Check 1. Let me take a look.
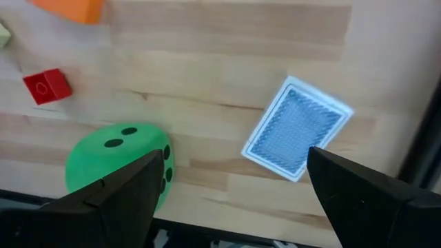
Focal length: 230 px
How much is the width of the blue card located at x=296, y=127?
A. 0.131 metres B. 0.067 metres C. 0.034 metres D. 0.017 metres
B
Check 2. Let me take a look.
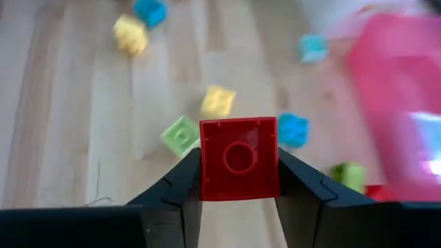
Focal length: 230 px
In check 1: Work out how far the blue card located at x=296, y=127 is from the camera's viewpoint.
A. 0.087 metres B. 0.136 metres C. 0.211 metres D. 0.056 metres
C
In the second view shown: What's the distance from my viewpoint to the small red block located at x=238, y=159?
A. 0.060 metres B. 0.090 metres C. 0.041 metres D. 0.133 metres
B
